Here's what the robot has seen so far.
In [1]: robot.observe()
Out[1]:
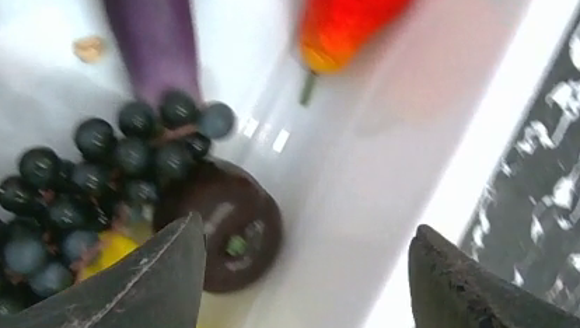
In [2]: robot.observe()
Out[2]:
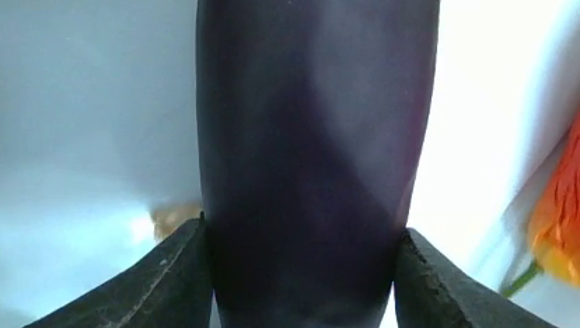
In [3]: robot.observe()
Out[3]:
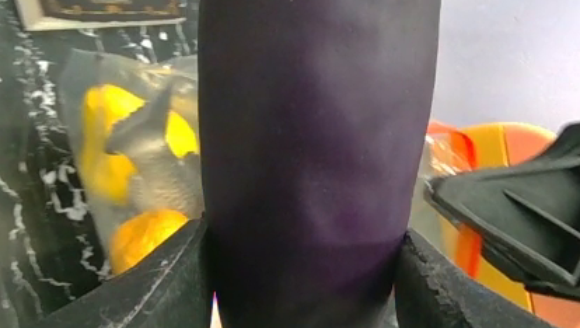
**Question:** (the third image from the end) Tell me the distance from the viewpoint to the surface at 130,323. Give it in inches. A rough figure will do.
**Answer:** 4 inches.

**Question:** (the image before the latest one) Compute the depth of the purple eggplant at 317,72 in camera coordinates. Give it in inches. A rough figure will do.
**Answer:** 4 inches.

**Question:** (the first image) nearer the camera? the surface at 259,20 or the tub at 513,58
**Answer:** The tub at 513,58.

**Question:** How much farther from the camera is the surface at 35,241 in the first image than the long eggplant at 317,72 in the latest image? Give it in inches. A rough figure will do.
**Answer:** 6 inches.

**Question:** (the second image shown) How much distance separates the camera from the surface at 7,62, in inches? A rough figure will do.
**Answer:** 5 inches.

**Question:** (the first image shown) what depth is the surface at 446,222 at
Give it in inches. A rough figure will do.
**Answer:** 8 inches.

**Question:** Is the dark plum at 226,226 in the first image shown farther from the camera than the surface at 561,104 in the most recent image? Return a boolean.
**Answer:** False

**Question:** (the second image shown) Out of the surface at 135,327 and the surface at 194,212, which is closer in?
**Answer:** The surface at 135,327.

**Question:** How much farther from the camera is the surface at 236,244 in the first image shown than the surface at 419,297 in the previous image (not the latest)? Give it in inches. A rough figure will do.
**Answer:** 7 inches.

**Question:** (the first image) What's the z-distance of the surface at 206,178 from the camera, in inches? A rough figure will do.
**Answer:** 11 inches.

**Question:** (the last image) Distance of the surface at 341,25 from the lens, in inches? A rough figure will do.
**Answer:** 4 inches.

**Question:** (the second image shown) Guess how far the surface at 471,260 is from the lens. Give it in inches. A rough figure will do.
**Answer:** 8 inches.

